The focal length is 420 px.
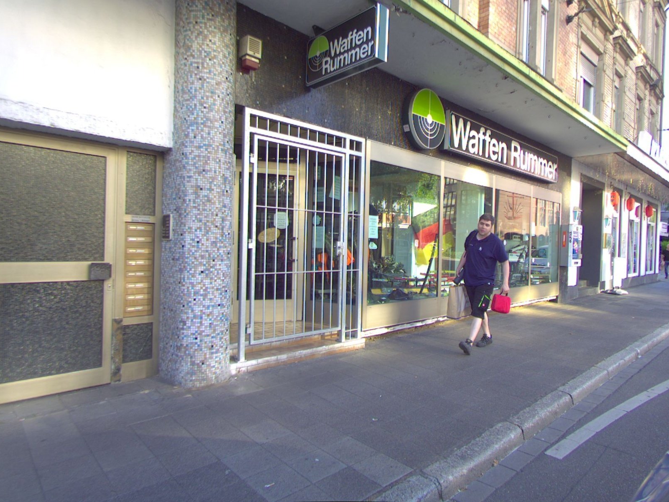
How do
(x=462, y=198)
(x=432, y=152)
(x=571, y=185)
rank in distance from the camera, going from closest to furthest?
(x=432, y=152) < (x=462, y=198) < (x=571, y=185)

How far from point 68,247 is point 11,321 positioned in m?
0.70

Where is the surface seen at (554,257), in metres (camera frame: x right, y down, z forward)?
(5.60, 0.15, 10.41)

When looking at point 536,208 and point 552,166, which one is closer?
point 552,166

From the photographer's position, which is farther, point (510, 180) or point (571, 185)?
point (571, 185)

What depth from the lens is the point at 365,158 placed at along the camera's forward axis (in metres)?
5.45

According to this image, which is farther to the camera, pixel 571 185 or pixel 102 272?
pixel 571 185

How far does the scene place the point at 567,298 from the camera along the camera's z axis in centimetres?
1042

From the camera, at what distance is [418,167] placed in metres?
6.13

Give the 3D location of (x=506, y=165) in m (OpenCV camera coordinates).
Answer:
(3.36, -1.59, 7.96)

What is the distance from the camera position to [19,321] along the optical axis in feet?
11.7

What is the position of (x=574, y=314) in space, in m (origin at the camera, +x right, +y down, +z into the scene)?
(4.93, 1.26, 8.38)

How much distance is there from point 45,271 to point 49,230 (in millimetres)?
338

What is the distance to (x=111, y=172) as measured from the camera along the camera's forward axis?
3.97m

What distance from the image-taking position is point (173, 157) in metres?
4.09

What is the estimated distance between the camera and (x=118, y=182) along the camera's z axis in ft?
13.2

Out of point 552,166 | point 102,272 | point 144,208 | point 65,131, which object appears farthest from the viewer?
point 552,166

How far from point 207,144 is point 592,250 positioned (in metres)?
13.1

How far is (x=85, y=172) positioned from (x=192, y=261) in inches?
47.8

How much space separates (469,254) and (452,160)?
189cm

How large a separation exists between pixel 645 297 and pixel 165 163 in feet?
42.6

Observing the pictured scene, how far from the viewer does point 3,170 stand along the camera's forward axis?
3440 millimetres

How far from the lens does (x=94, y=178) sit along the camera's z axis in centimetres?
390
